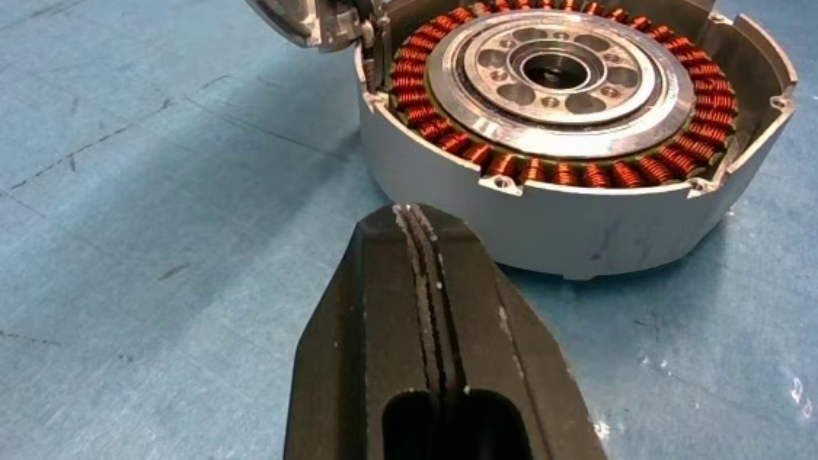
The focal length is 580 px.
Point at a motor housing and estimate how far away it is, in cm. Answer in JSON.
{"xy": [575, 140], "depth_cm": 11.8}
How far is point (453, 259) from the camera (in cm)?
7.6
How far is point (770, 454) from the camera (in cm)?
9.5
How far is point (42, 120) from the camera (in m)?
0.171
